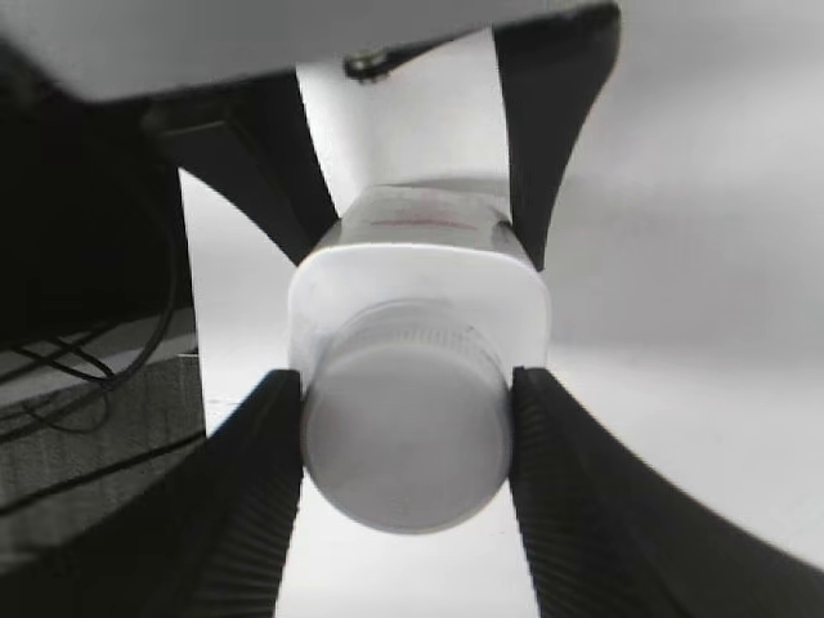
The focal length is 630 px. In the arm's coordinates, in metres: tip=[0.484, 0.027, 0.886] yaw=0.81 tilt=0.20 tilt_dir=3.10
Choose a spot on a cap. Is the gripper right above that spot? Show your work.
Cap: pixel (406, 439)
Going straight down, the gripper lands at: (409, 417)
Offset right in the picture ≈ 0.001 m
Offset up in the picture ≈ 0.002 m
Picture right, in the arm's axes = (cos(yaw), sin(yaw)) = (cos(0.81), sin(0.81)) = (0.689, 0.724)
Picture up, in the arm's axes = (-sin(yaw), cos(yaw)) = (-0.724, 0.689)
Move = offset right × picture right + offset up × picture up = 0.001 × (0.689, 0.724) + 0.002 × (-0.724, 0.689) = (-0.001, 0.002) m
New position = tip + move = (0.484, 0.027) + (-0.001, 0.002) = (0.483, 0.029) m
Distance to move = √((-0.001)² + 0.002²) = 0.002 m
Lined up (within 0.02 m)? 0.002 < 0.02, so yes
